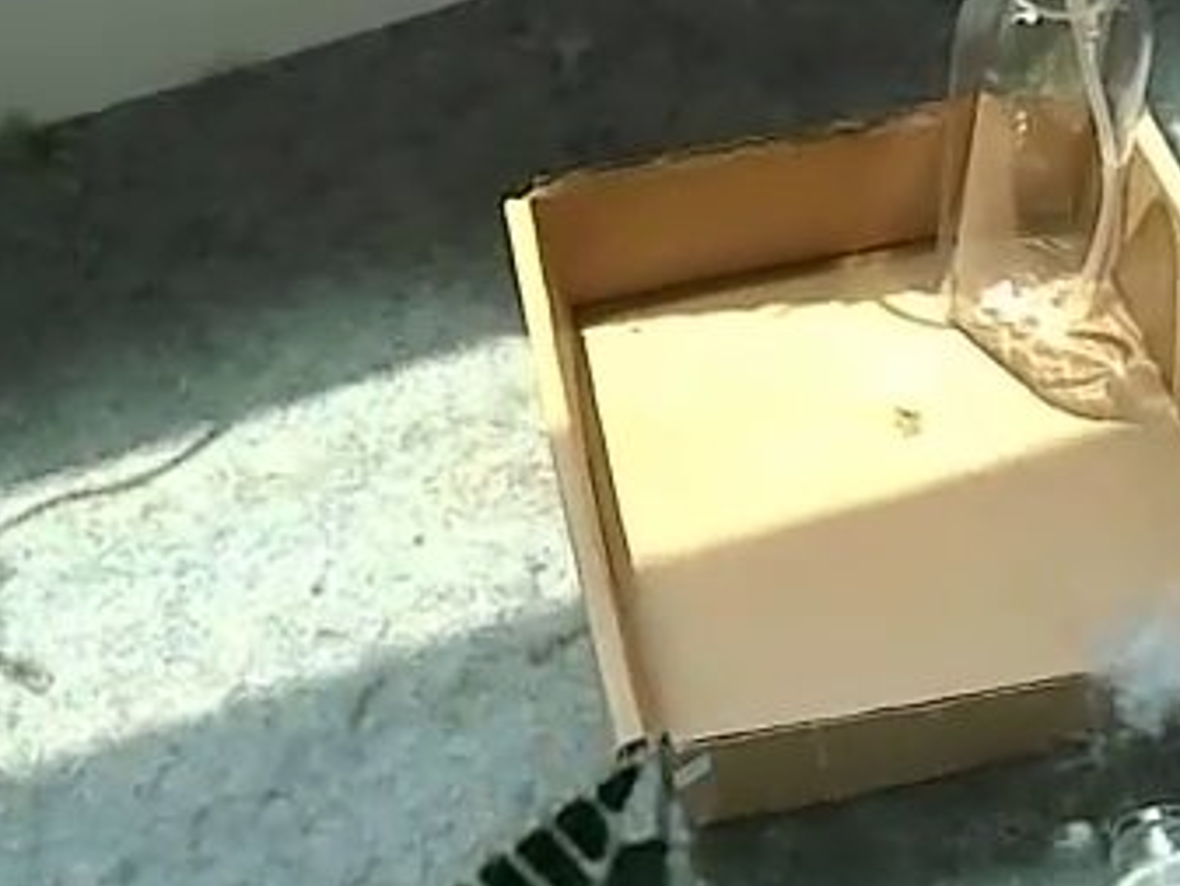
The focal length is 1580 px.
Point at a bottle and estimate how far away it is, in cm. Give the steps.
Location: (1055, 33)
Endpoints: (954, 74), (1146, 67)
Span in pixels = sqrt((1146 - 954)^2 + (74 - 67)^2) = 192 px
True span: about 3.9 cm
Depth = focal length * true span / span in pixels = 1580 * 3.9 / 192 = 32.1 cm
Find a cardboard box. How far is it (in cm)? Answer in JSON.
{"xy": [863, 558], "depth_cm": 33.2}
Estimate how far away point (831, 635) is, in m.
0.324
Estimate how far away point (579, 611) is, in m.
0.332
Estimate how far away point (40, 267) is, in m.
0.386
